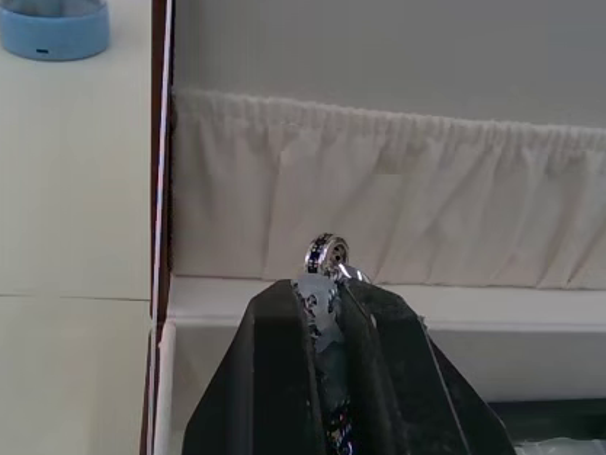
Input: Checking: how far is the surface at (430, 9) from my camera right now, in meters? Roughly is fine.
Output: Looks like 0.15 m.
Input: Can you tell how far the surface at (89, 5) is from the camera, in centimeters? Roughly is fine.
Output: Close to 41 cm.
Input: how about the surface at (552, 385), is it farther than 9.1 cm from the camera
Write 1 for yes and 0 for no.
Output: 1
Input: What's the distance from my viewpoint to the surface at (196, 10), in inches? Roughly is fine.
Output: Close to 6 in.
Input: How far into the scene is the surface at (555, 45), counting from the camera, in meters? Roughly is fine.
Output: 0.16 m from the camera.
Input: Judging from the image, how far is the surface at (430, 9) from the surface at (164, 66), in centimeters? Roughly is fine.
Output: That's roughly 7 cm.
